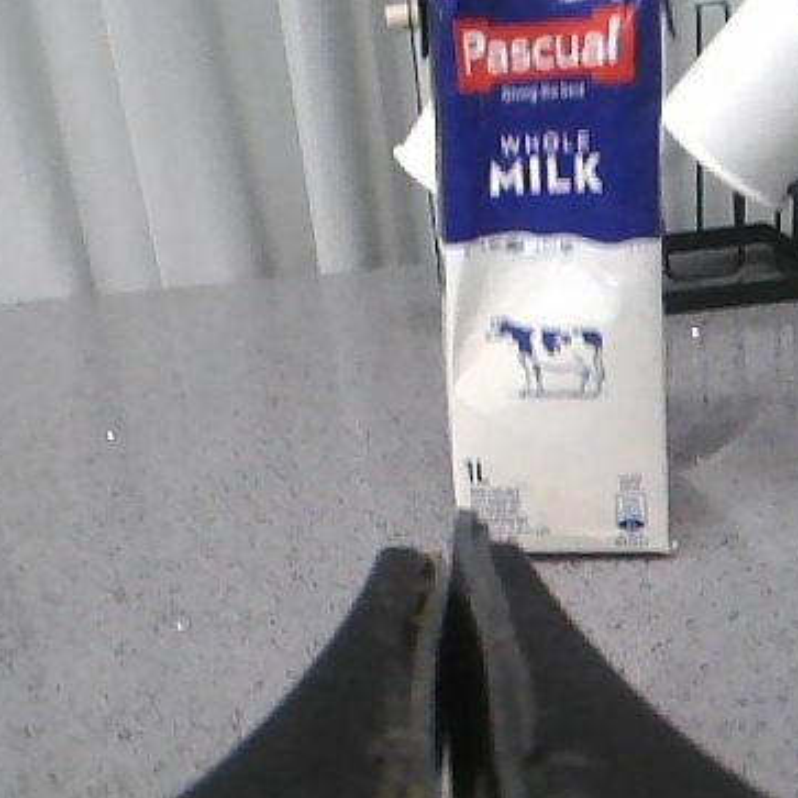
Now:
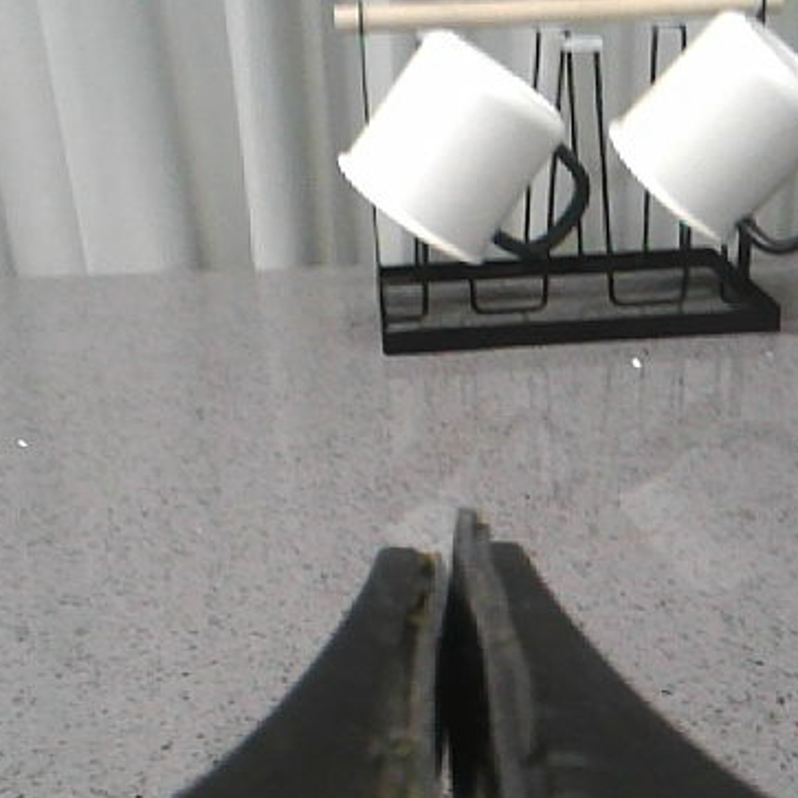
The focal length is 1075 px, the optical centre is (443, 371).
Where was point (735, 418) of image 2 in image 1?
[795, 375]
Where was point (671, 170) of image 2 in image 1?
[720, 135]
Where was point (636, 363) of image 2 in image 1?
[695, 332]
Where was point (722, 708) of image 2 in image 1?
[788, 629]
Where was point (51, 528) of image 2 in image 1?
[141, 506]
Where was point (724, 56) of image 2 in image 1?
[766, 22]
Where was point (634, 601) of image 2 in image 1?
[699, 540]
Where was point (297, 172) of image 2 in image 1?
[356, 177]
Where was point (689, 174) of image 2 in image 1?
[738, 138]
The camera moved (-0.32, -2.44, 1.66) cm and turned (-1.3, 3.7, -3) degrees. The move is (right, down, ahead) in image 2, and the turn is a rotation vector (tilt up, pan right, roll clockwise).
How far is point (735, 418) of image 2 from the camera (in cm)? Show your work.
Match in image 1: (795, 375)
Lens distortion: small
Without the rotation = (795, 375) rotated by (1.3, -3.7, 3) degrees = (720, 367)
Disparity in y = 367 - 418 = -51 px
Pixels from centre = 367 - 371 = -4 px
Depth = (focal length × move down - pixels from centre × move ahead) / disparity = (1075 × (-2.44) - (-4) × 1.66) / (-51) = (-2623 - (-6.64)) / (-51) = -2616.36 / (-51) = 51.3 cm
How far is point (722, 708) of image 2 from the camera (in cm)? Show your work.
Match in image 1: (788, 629)
Lens distortion: small
Without the rotation = (788, 629) rotated by (1.3, -3.7, 3) degrees = (698, 614)
Disparity in y = 614 - 708 = -94 px
Pixels from centre = 614 - 371 = 243 px
Depth = (focal length × move down - pixels from centre × move ahead) / disparity = (1075 × (-2.44) - 243 × 1.66) / (-94) = (-2623 - 403.38) / (-94) = -3026.38 / (-94) = 32.2 cm
